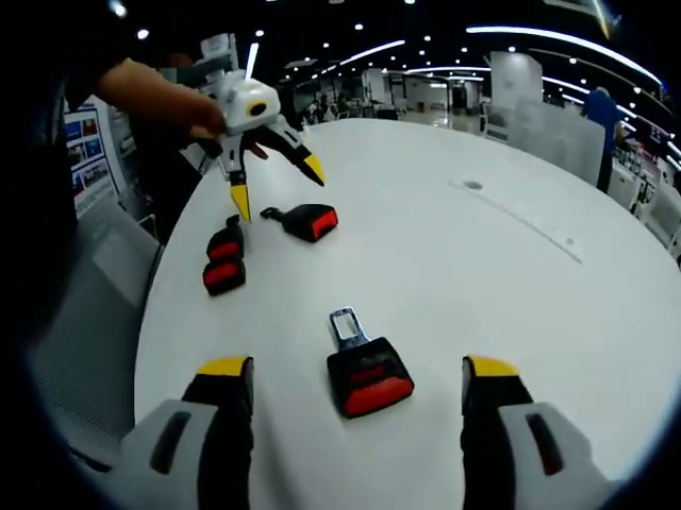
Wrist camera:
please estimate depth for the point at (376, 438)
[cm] 11.4 centimeters.
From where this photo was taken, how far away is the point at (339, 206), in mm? 354 millimeters.
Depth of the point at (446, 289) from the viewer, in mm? 202 millimeters.
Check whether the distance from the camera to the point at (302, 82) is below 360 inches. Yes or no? Yes.
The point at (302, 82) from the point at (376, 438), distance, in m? 7.052 meters.
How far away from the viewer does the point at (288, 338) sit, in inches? 7.2 inches.
